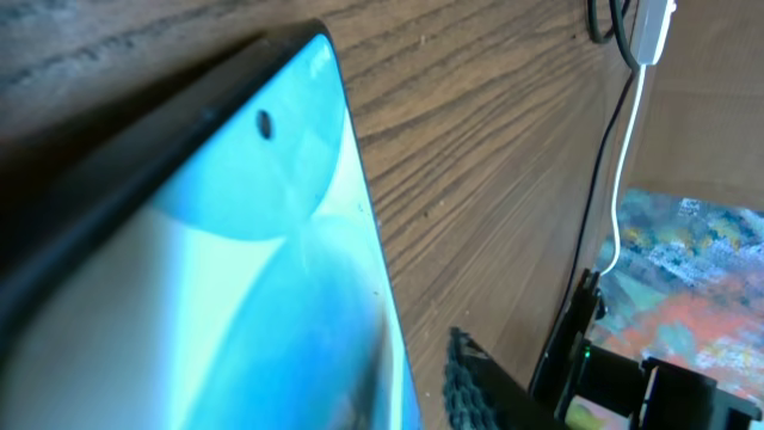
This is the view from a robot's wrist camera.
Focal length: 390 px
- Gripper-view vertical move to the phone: up
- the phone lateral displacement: 0.03 m to the left
